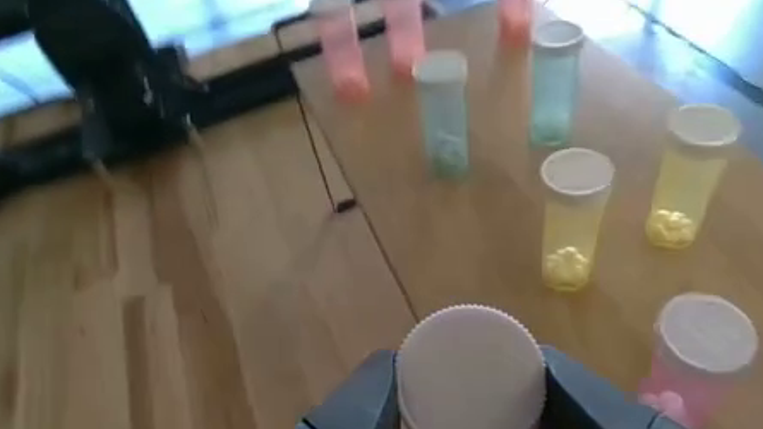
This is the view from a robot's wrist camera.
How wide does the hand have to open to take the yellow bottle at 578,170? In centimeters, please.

Probably around 2.2 cm.

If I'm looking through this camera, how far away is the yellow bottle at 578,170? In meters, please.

Approximately 0.210 m.

